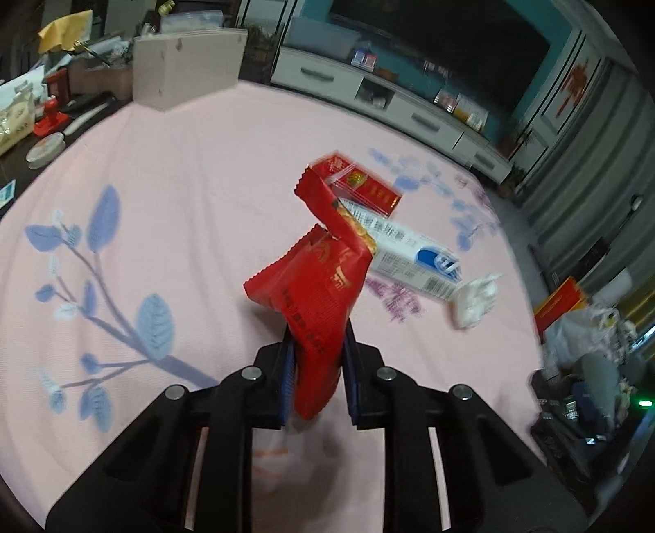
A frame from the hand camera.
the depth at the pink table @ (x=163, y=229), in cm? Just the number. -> 16.4
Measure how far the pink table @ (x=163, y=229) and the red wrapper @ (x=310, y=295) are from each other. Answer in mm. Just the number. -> 138
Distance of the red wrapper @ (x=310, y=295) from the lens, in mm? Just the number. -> 97
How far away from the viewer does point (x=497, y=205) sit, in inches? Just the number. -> 65.8
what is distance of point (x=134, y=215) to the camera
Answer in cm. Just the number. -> 16.1
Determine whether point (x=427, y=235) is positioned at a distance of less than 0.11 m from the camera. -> no
